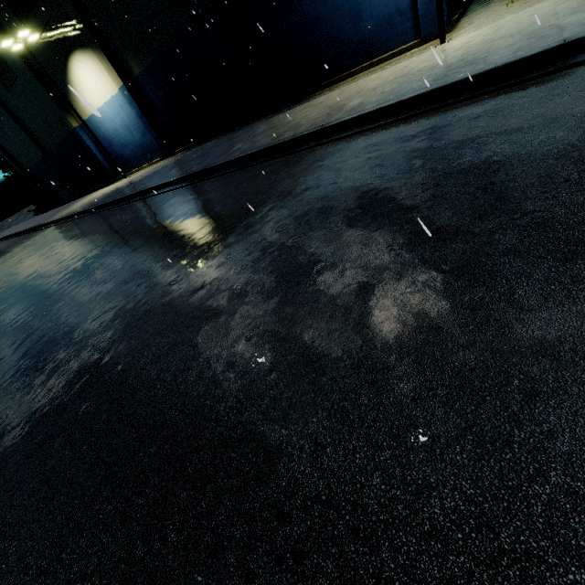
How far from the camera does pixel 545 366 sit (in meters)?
1.62

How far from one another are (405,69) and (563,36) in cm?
457

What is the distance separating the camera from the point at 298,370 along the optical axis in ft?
7.59

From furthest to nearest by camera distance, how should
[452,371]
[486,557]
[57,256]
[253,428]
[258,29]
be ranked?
[258,29] → [57,256] → [253,428] → [452,371] → [486,557]

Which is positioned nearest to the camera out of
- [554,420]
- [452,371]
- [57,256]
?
[554,420]

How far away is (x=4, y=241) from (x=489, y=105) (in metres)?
45.4

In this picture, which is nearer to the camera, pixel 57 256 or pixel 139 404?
pixel 139 404

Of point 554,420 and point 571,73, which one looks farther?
point 571,73

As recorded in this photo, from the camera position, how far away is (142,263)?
6031mm

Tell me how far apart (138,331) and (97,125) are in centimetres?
3074

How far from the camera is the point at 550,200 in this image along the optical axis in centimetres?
256

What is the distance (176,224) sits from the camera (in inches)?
285

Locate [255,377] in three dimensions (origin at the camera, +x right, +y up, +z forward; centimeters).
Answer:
(-31, -71, 244)

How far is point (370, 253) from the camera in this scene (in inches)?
121

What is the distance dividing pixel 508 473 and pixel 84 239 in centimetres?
1364

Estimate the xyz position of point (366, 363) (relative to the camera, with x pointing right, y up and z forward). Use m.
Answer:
(0.53, -0.51, 2.11)

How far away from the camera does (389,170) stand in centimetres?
442

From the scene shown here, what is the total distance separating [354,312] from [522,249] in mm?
1389

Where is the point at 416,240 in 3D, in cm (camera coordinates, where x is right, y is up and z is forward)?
(123, 51, 291)

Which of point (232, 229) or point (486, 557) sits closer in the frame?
point (486, 557)

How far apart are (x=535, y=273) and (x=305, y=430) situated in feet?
6.40

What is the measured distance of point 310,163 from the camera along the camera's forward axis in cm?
643

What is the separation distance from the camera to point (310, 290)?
3025 mm
